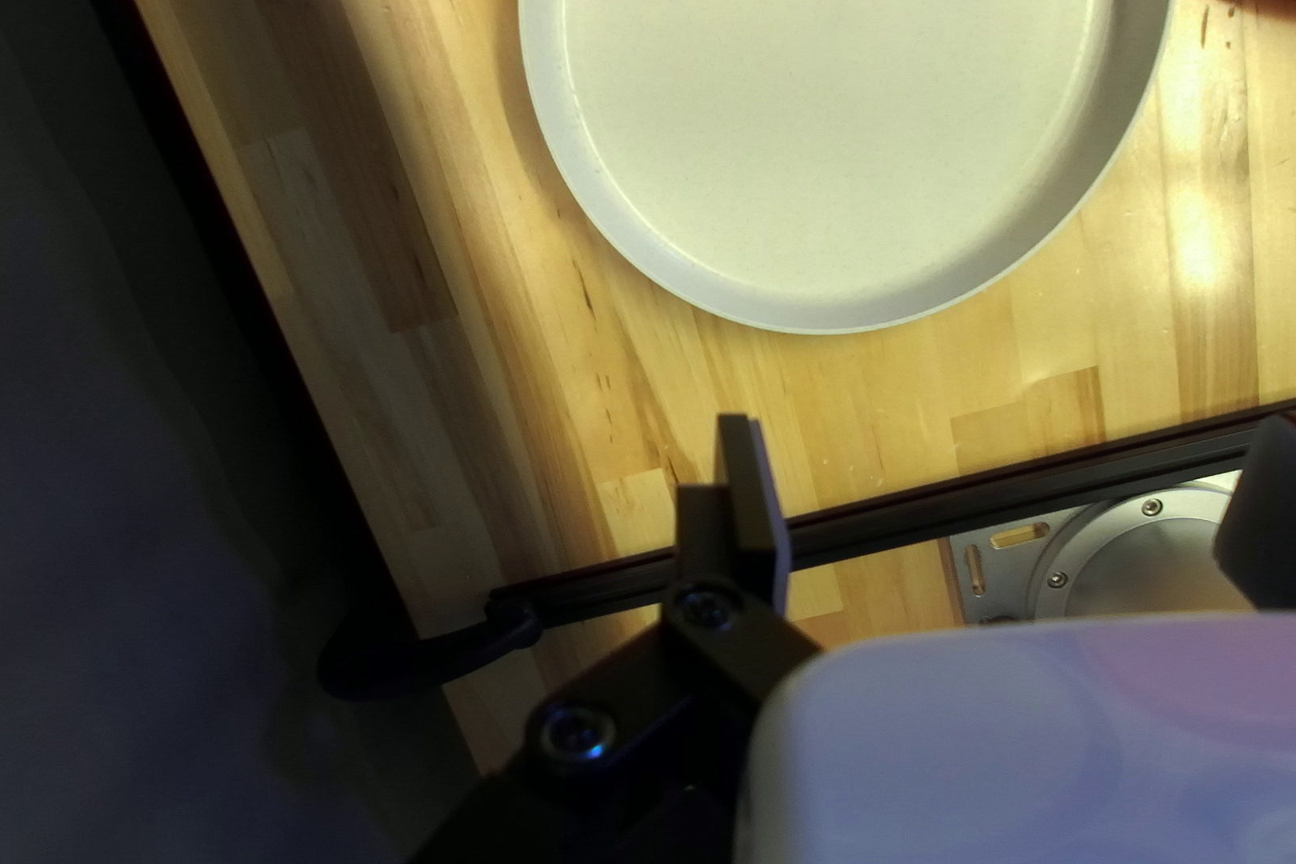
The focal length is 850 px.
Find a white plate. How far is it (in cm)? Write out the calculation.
Position in the image: (826, 144)
Opposite edges: (558, 166), (1107, 166)
Size in the image = 1107 - 558 = 549 px
Physical size: about 22.5 cm
Depth = focal length * physical size / size in the image = 850 * 22.5 / 549 = 34.8 cm
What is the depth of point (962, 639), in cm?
7.8
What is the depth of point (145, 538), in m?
0.401
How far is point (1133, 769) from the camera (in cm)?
6.6
